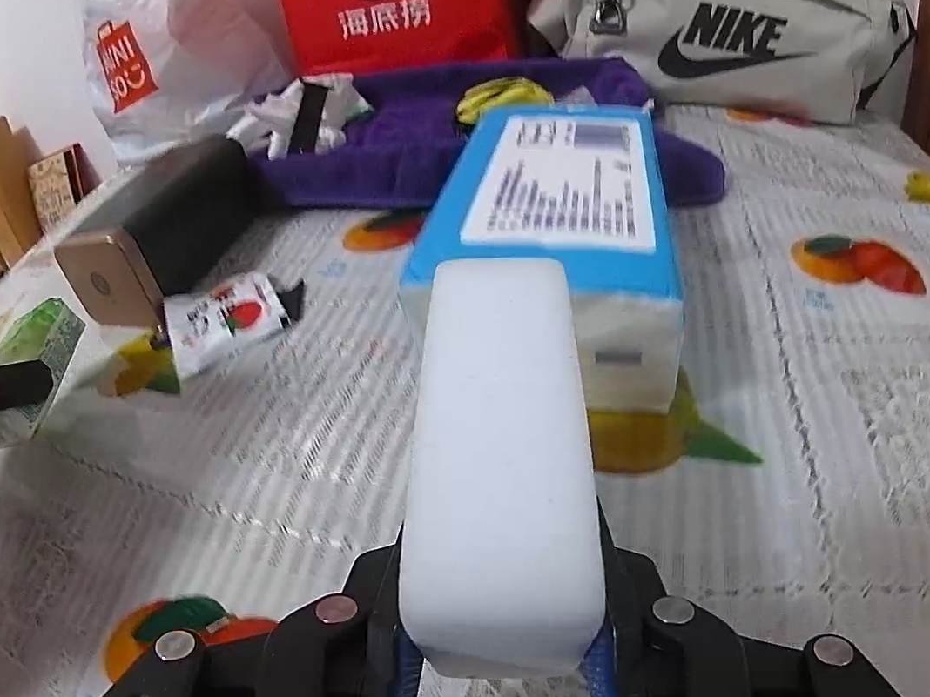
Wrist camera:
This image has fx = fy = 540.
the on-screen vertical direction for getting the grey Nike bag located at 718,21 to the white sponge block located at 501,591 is down
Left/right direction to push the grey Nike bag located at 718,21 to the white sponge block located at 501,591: left.
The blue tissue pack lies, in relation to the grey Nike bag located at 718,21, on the left side of it in the image.
